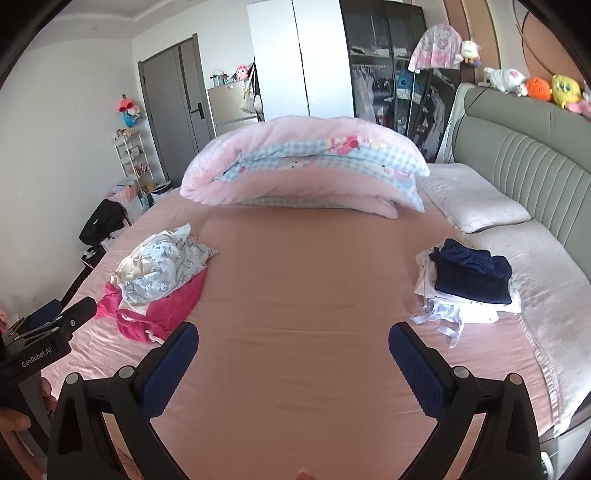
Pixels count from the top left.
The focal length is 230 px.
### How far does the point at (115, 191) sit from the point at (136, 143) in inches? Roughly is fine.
22

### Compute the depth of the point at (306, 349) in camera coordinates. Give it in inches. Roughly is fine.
16

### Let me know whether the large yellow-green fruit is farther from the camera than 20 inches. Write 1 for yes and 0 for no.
No large yellow-green fruit in this image.

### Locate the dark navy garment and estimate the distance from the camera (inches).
(473, 273), 13 inches

